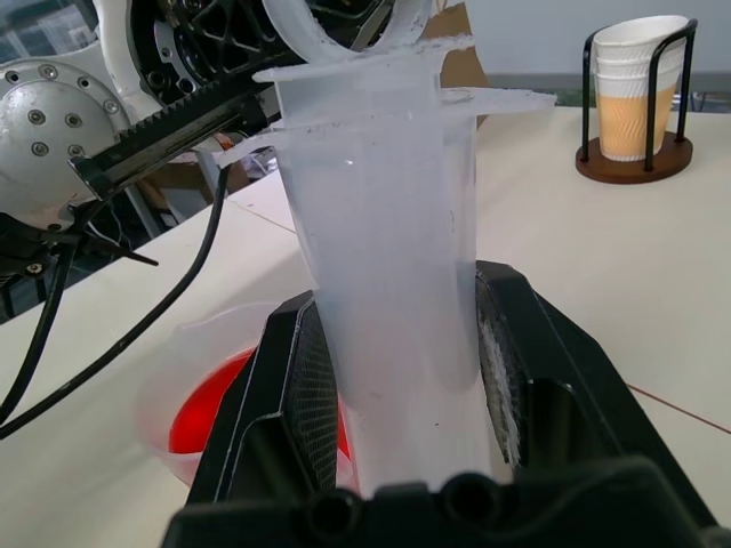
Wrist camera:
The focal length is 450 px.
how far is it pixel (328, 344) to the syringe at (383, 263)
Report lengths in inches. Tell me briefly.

Pixel (328, 344) and the syringe at (383, 263) sit about 0.9 in from each other.

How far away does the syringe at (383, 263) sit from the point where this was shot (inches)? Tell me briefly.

The camera sees the syringe at (383, 263) at a depth of 3.2 in.

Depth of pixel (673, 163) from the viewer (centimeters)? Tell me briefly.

The range from the camera to pixel (673, 163) is 43.7 cm.

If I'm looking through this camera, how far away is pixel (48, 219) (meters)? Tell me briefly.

Looking through the camera, pixel (48, 219) is about 0.187 m away.

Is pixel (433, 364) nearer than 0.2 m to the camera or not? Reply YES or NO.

YES

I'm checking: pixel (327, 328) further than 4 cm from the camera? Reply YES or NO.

YES

